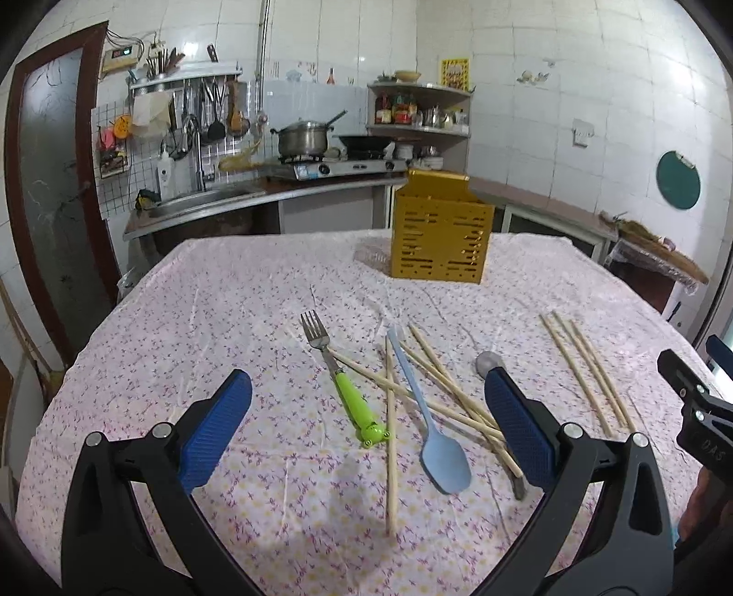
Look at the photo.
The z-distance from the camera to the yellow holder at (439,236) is 416 millimeters.
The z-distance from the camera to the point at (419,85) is 1525 millimeters.
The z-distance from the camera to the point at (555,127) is 1271 millimeters.
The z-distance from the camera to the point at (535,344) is 315 millimeters.
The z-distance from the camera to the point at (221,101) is 1068 millimeters.
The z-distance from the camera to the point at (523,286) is 442 millimeters.
